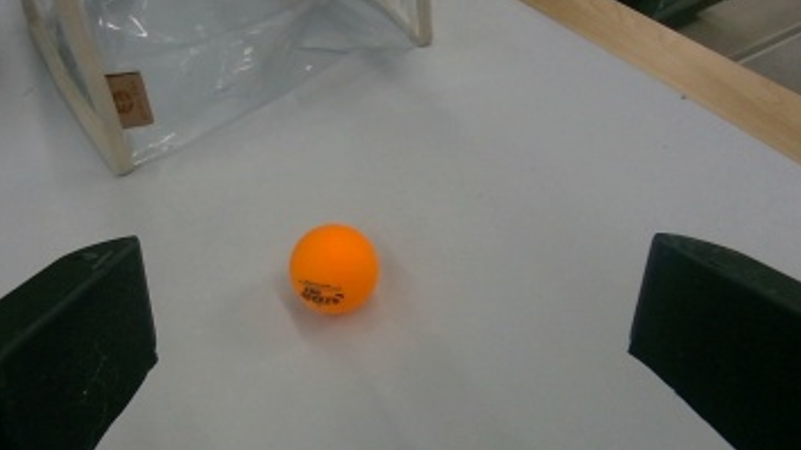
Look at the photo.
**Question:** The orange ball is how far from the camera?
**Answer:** 8.0in

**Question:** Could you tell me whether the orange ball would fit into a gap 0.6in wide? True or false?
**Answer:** False

